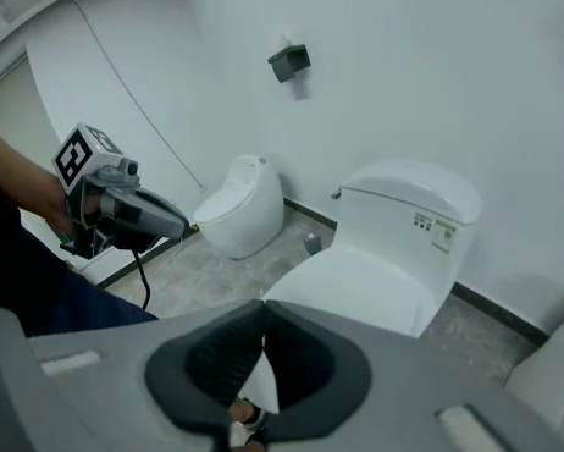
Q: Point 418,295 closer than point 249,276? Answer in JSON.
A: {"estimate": true}
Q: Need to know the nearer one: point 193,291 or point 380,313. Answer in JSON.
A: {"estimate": "point 380,313"}
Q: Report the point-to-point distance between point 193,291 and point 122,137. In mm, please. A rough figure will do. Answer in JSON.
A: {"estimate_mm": 1462}
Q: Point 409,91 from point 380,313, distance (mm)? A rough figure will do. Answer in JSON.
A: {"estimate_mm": 681}
